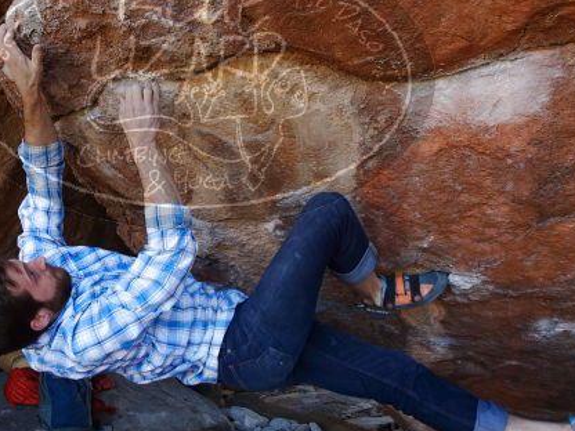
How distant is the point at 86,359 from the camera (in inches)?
81.0

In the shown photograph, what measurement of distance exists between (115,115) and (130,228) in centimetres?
68

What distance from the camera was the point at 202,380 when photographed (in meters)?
2.37

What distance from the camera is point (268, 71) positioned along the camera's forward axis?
2.17m

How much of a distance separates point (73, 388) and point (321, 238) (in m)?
1.43

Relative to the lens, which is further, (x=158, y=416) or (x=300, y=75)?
(x=158, y=416)

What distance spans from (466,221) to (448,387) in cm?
49

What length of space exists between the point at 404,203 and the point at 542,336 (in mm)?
656

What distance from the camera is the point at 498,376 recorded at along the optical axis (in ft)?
9.14

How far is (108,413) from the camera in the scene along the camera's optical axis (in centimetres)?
317

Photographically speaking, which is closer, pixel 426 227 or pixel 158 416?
pixel 426 227

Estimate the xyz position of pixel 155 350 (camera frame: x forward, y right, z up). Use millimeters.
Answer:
(2251, -395, -404)

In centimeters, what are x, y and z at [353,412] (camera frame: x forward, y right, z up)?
(349, 29, -89)

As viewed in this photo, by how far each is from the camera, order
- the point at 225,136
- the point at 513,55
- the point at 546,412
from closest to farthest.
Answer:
the point at 513,55
the point at 225,136
the point at 546,412

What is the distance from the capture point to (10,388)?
3.21 meters

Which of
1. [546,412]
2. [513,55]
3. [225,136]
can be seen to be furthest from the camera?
[546,412]

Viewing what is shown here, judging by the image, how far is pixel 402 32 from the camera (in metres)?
1.99

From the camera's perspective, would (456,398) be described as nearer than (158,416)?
Yes

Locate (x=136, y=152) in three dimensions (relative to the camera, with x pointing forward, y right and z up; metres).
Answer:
(2.23, -0.45, 0.19)

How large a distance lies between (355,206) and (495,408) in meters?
0.71

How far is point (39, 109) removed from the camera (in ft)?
7.37

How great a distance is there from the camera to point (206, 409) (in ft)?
11.2

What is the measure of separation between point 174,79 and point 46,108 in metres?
0.42
